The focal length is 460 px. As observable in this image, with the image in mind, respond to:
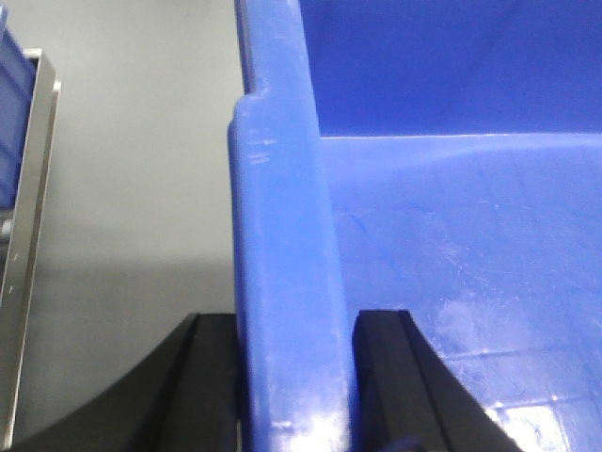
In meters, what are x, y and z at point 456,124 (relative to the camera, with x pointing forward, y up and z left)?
(0.324, 0.056, -0.115)

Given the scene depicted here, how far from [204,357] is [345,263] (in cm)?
20.8

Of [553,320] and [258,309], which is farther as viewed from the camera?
[553,320]

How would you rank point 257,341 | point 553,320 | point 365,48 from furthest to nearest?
point 553,320 → point 365,48 → point 257,341

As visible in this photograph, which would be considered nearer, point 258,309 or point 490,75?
point 258,309

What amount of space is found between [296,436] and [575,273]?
308 millimetres

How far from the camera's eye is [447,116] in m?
0.318

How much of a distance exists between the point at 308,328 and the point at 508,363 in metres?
0.235

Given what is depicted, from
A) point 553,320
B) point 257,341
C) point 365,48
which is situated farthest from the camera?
point 553,320

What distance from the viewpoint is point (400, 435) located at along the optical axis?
71 millimetres

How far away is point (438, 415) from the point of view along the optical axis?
75 millimetres

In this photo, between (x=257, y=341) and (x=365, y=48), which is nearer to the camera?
(x=257, y=341)

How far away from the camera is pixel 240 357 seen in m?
0.092

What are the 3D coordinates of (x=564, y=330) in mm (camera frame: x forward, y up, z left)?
(300, -80, -176)

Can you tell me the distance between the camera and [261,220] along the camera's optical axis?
0.099 metres

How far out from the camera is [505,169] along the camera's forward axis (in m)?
0.328

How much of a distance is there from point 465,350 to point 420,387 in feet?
0.704

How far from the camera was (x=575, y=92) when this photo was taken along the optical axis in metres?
0.321

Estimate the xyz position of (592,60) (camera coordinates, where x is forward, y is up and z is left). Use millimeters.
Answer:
(286, 88, -184)

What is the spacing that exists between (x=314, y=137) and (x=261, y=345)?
49 millimetres

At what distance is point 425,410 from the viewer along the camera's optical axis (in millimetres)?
76

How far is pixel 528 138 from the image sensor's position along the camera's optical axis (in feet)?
1.137
